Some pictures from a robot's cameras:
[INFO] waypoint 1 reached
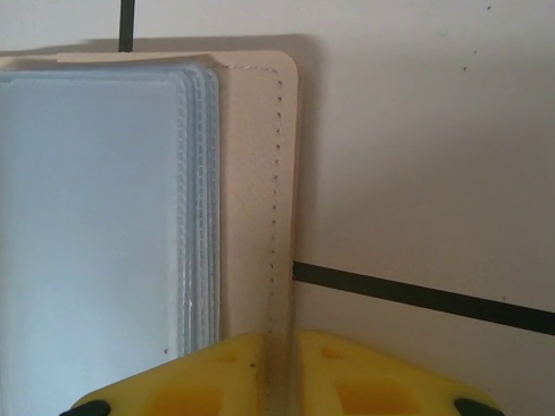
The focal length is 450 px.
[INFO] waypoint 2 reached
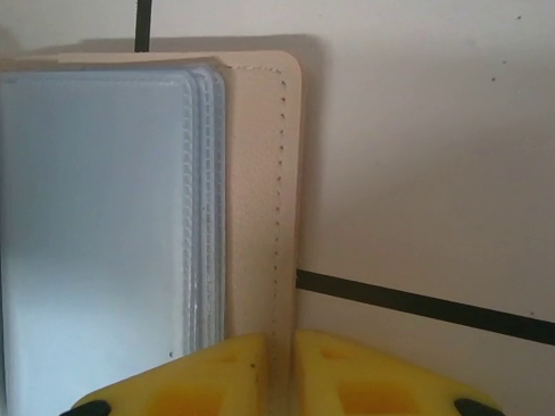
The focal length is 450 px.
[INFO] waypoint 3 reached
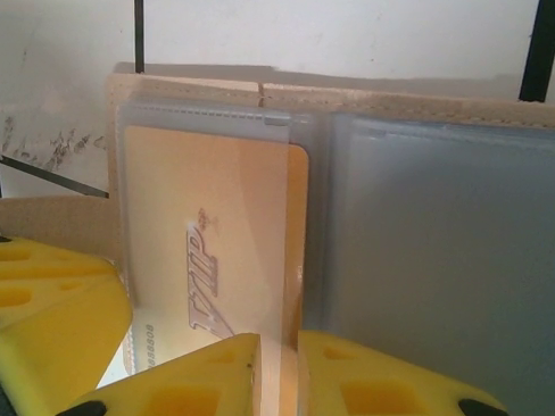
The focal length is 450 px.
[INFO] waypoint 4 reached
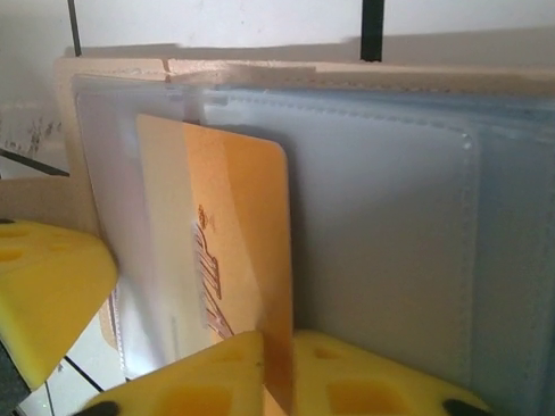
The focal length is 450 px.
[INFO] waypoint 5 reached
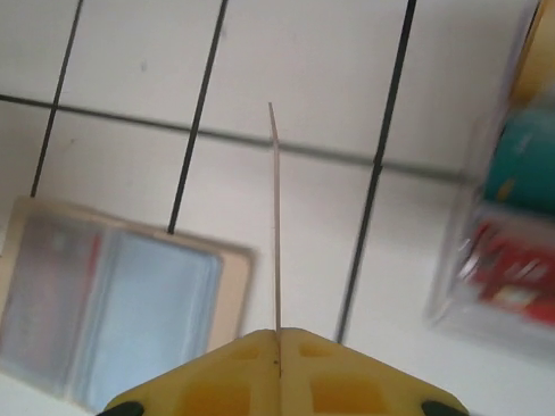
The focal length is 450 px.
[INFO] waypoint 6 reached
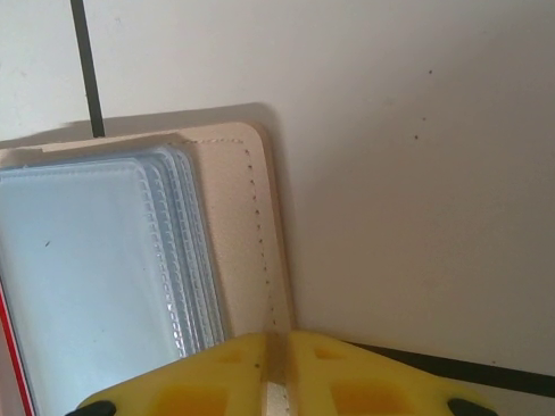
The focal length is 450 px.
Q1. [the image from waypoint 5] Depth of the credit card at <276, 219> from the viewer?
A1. 8.8 inches

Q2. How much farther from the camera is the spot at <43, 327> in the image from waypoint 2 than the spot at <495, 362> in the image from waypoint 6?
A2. 1.1 inches

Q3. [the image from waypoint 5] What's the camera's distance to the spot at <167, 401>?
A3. 2.6 inches

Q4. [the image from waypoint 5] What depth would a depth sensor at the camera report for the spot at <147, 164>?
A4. 9.8 inches

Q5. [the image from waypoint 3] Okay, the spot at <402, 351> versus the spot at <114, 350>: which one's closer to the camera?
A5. the spot at <402, 351>

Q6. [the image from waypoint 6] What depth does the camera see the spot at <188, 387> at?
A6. 2.8 inches

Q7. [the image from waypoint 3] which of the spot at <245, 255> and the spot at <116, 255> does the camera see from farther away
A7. the spot at <116, 255>

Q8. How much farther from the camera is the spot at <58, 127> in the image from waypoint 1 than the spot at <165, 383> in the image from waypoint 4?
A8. 1.2 inches

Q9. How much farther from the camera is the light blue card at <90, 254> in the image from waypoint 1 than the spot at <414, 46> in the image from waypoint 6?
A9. 1.3 inches

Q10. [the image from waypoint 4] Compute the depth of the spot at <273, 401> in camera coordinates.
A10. 3.6 inches

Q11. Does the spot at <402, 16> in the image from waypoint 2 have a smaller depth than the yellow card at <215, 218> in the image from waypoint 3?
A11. yes

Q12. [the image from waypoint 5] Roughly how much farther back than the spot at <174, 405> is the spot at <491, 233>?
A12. 3.2 inches

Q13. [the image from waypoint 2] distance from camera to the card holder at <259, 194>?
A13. 3.4 inches

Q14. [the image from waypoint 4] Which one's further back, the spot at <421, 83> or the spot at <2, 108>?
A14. the spot at <2, 108>

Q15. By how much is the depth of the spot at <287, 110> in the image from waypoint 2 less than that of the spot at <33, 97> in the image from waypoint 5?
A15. 7.6 inches

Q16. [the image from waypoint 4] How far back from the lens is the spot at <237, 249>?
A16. 3.7 inches

